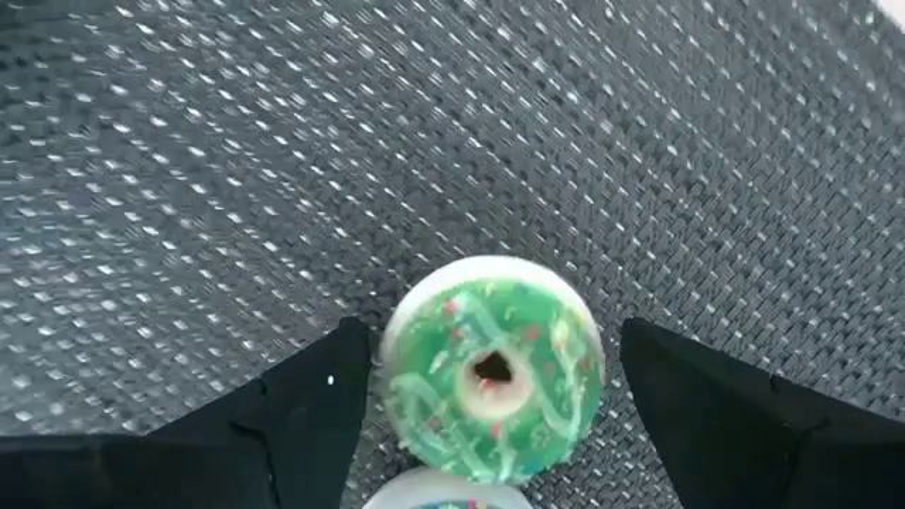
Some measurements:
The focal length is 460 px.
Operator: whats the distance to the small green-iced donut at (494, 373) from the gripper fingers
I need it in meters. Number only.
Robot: 0.016
